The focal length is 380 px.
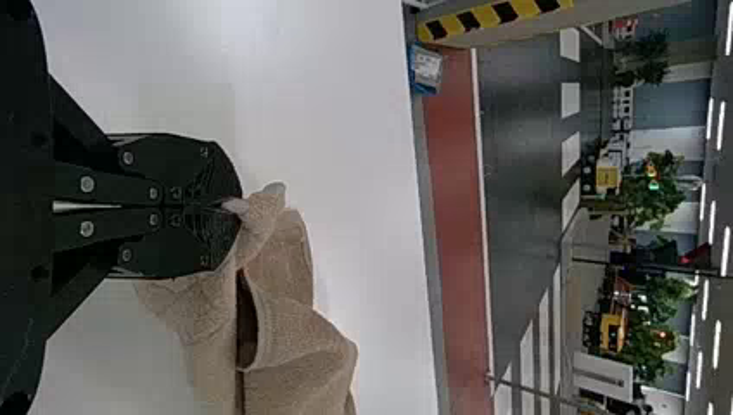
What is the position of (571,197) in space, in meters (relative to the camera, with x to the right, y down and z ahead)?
(3.876, -0.152, 7.052)

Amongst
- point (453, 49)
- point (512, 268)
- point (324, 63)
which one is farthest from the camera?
point (512, 268)

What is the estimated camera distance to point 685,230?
1116.9 cm

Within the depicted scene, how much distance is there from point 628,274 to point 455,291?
12032mm

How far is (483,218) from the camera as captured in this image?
10.399 ft

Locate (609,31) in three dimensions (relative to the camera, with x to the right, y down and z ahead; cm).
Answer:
(722.6, -518.6, 1102.9)

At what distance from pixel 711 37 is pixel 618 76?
2389mm

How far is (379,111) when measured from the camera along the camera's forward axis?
19.86 inches

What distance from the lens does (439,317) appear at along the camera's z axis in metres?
2.536

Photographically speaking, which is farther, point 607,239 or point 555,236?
point 607,239

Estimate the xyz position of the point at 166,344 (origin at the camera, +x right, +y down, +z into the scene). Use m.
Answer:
(-0.164, 0.114, 0.304)

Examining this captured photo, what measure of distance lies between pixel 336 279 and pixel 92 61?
31.0 centimetres

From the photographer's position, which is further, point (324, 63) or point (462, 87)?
point (462, 87)

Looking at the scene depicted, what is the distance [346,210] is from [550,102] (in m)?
5.658

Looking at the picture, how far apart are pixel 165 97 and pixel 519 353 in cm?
479.2

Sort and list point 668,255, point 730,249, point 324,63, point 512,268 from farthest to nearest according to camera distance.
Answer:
point 730,249 → point 668,255 → point 512,268 → point 324,63

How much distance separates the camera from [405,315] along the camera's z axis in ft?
1.890

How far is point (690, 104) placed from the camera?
39.485 feet

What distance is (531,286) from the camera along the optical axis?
15.348ft

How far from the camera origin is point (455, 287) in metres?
2.741

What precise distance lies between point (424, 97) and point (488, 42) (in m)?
0.741

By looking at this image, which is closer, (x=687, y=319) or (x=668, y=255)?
(x=668, y=255)

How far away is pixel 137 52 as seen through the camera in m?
0.282
